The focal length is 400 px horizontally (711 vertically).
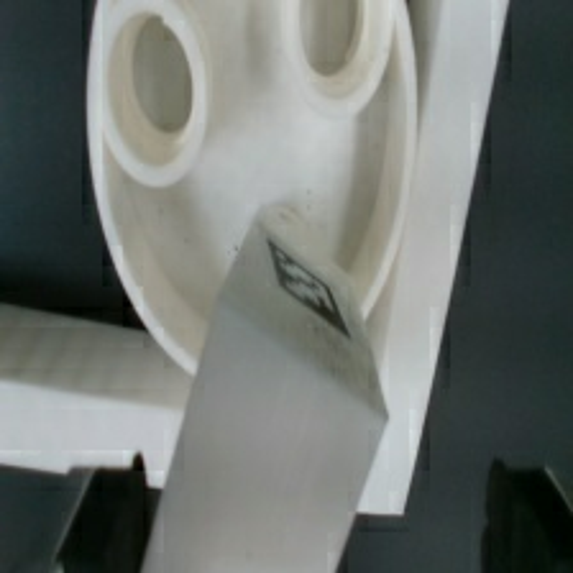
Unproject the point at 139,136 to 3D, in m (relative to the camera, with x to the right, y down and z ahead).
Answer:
(-0.051, -0.028, 0.137)

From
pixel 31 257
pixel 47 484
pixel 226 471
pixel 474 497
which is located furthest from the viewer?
pixel 474 497

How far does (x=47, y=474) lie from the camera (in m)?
0.182

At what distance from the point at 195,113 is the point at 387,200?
6.7 centimetres

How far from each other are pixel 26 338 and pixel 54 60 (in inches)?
2.29

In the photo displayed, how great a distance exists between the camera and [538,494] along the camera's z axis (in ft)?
0.246

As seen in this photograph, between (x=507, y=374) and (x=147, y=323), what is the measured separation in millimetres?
160

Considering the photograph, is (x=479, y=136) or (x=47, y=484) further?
(x=47, y=484)

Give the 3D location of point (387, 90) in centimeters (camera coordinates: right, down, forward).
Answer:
(3.3, -3.7, 13.8)

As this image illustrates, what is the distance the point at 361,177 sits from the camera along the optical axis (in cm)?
15.1

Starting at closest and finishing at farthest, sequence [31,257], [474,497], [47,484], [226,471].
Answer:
[226,471]
[31,257]
[47,484]
[474,497]

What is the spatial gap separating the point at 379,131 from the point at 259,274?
67 millimetres

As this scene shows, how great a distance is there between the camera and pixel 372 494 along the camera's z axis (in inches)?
6.34

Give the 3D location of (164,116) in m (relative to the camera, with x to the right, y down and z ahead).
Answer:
(-0.045, -0.033, 0.145)

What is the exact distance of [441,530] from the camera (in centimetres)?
20.9

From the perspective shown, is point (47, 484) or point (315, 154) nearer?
point (315, 154)

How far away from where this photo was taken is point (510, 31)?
15.4cm

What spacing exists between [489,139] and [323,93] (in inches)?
3.11

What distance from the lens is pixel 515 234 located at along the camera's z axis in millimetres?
173

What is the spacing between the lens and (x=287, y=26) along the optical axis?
12.4 cm

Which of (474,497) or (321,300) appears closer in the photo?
(321,300)

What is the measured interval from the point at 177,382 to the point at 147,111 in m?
0.056

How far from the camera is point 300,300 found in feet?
0.340
